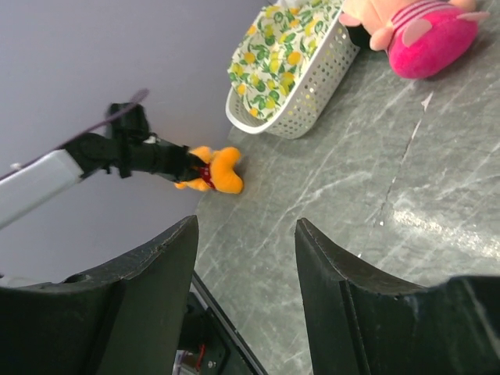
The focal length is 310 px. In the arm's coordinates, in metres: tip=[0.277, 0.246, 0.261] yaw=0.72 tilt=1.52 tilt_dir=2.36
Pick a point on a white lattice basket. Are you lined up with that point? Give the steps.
White lattice basket: at (294, 120)
Going straight down, the gripper lands at: (465, 304)
Error right in the image ~ -0.128 m
Error up in the image ~ 0.301 m
Image right, in the arm's axes = (cos(yaw), sin(yaw)) = (cos(0.72), sin(0.72)) = (0.752, 0.659)
Image up, in the arm's axes = (-sin(yaw), cos(yaw)) = (-0.659, 0.752)
Move = error right * image right + error up * image up = -0.128 * (0.752, 0.659) + 0.301 * (-0.659, 0.752) = (-0.295, 0.142) m
Target = tip + move = (0.277, 0.246) + (-0.295, 0.142) = (-0.018, 0.388) m
Length of the move = sqrt((-0.295)**2 + 0.142**2) = 0.327 m
Lined up (within 0.02 m)? 0.327 >= 0.02, so no
